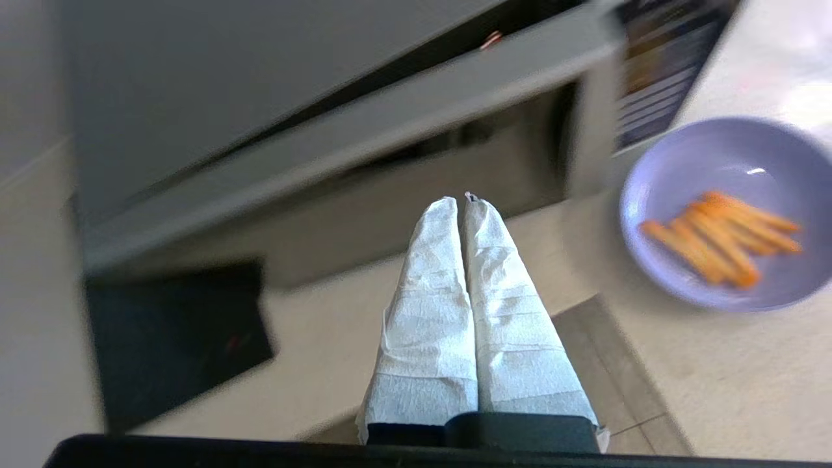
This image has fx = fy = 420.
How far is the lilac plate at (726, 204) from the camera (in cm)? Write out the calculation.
True span: about 19.3 cm
Edge pixels: (726, 118), (726, 309)
Apparent span = 309 - 118 = 191 px
Distance from the camera = focal length * true span / apparent span = 420 * 19.3 / 191 = 42.4 cm
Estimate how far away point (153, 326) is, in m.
0.575
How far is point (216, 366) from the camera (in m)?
0.538
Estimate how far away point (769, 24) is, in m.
0.432
